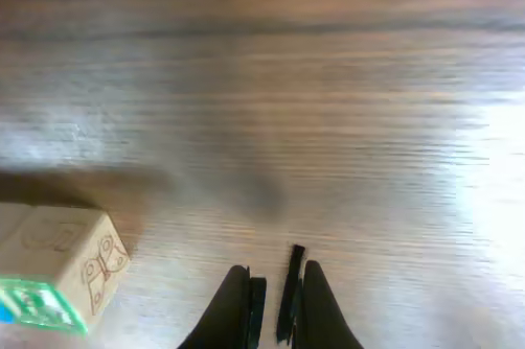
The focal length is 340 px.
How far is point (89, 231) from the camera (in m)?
0.11
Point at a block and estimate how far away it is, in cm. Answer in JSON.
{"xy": [23, 263], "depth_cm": 10.2}
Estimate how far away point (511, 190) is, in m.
0.09
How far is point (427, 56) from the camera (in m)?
0.07
